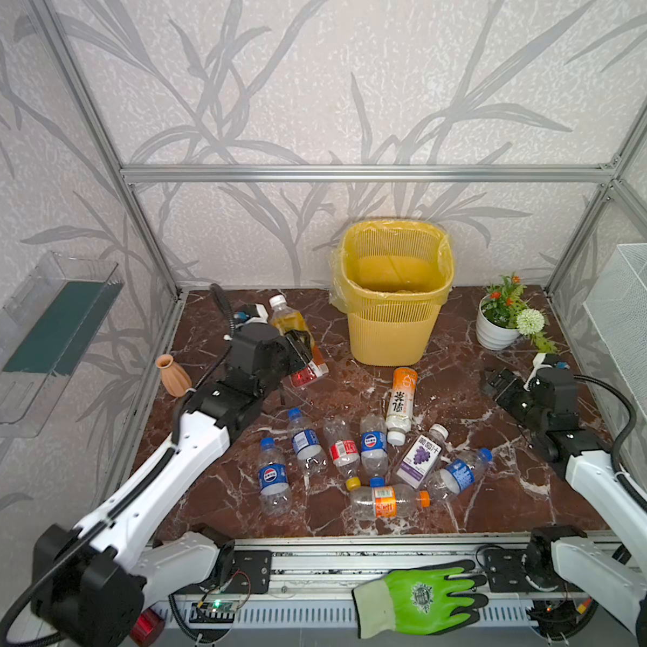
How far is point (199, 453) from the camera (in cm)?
49.1
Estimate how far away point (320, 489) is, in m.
0.85
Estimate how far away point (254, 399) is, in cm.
57.8
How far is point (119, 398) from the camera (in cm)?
100.3
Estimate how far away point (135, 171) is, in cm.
95.5
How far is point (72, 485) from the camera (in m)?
0.82
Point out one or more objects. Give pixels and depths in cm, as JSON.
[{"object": "white pot with flowers", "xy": [503, 316], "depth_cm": 105.2}, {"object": "small peach ribbed vase", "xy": [177, 381], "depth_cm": 94.3}]
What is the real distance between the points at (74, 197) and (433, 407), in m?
0.93
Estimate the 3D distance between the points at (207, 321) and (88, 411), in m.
0.38
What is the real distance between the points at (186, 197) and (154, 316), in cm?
37.2
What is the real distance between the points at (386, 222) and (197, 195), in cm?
49.3
